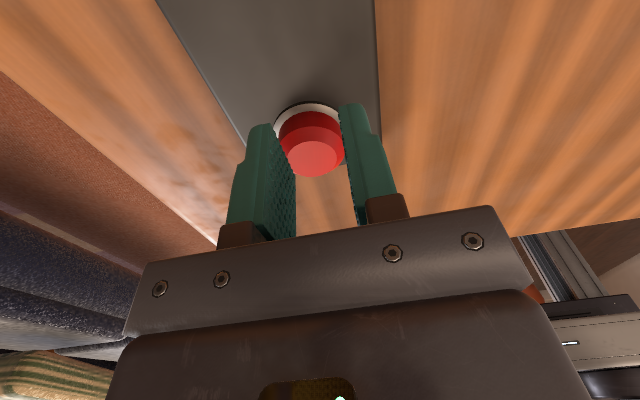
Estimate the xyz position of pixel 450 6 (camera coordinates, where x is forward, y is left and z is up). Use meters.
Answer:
(0.146, -0.071, 0.106)

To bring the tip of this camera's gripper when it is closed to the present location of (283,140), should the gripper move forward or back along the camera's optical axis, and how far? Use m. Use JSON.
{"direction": "forward", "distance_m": 0.035}

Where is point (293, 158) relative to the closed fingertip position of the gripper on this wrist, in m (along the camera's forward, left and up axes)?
(0.041, 0.014, 0.000)

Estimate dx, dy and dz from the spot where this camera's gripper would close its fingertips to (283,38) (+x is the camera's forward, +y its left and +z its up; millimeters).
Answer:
(8, 16, 57)

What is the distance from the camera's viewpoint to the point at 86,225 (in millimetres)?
1672

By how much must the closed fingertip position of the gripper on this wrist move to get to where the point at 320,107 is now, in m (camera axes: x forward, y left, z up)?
(0.038, -0.003, 0.032)

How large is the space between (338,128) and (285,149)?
0.037m

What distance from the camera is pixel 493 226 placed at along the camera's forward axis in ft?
0.200

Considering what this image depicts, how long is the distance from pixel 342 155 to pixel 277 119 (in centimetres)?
4.8

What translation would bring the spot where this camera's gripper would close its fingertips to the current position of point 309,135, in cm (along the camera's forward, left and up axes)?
(3.0, 0.3, 1.2)

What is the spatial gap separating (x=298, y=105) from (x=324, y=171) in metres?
0.045

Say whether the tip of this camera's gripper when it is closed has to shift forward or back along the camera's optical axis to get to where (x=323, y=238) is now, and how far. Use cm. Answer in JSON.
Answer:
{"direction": "back", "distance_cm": 6.0}

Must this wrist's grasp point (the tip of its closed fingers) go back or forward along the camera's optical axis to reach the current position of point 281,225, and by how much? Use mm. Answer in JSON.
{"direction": "back", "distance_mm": 24}

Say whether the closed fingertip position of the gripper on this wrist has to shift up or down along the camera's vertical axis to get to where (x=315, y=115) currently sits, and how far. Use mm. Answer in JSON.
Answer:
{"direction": "up", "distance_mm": 26}

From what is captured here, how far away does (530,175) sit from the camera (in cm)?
27.0

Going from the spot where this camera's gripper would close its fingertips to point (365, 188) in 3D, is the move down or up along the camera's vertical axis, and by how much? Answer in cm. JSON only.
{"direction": "down", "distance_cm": 2.2}

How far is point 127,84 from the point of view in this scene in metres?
0.169

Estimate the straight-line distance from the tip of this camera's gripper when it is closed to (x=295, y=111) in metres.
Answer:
0.050

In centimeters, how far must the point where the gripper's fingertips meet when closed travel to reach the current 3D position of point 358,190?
5.2

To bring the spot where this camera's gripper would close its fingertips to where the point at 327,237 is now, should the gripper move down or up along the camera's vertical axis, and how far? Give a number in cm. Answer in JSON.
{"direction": "down", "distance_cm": 3.6}
